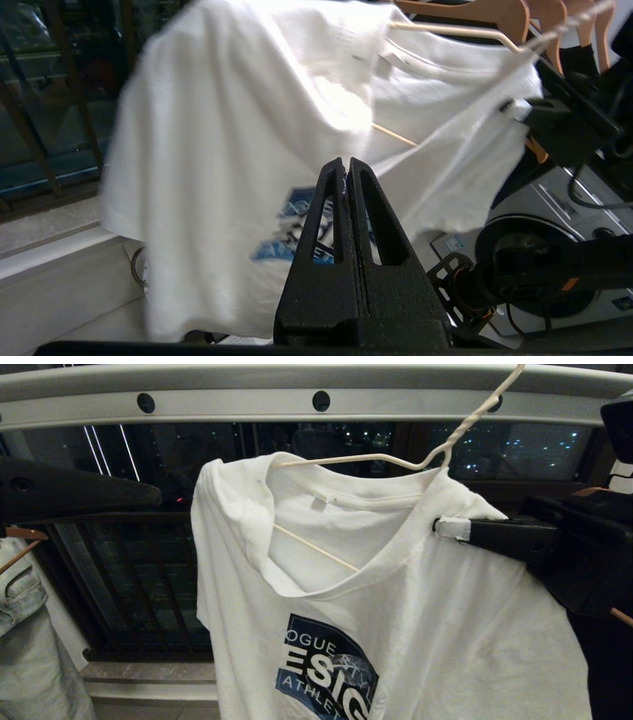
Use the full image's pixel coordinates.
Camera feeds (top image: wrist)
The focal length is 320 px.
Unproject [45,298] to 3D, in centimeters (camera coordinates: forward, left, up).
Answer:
(117.0, 100.5, -43.9)

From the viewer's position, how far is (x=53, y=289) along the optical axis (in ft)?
3.907

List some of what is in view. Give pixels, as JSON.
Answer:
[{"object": "garment", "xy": [224, 123]}]

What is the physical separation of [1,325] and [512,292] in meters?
1.557

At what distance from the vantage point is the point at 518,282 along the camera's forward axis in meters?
0.559

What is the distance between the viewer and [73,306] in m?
1.177

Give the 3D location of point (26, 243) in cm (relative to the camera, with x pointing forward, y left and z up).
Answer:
(101.7, 93.3, -20.5)

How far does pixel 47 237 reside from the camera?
1047mm

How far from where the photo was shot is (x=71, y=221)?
1096 mm

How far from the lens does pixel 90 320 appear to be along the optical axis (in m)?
1.169

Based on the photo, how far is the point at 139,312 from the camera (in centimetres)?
122.4

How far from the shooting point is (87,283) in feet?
4.051
